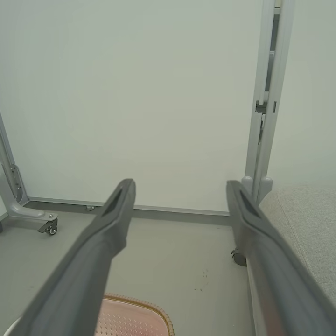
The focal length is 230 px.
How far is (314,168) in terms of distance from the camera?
0.76m

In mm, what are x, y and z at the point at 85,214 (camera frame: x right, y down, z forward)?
(-372, 210, 1038)

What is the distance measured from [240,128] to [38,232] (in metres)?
0.88

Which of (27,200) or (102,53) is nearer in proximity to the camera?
(102,53)

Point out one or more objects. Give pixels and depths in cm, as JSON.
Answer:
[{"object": "basket", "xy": [135, 317], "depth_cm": 48.6}]

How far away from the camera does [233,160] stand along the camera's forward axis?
809 mm

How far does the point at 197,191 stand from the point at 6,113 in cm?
80.5

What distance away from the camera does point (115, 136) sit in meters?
0.85

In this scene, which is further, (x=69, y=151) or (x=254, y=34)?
(x=69, y=151)

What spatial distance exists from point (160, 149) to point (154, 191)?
0.586ft

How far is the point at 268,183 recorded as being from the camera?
2.635ft

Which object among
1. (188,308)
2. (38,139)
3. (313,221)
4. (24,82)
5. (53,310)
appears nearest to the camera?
(53,310)

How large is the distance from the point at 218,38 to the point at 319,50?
29.1cm

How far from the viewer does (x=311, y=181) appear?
77.5 centimetres

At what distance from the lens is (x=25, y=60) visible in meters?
0.79

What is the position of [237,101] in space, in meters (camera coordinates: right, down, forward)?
(0.225, -0.214, 0.732)

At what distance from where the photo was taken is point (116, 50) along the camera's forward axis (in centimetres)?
73.3

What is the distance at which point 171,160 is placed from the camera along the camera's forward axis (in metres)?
0.85
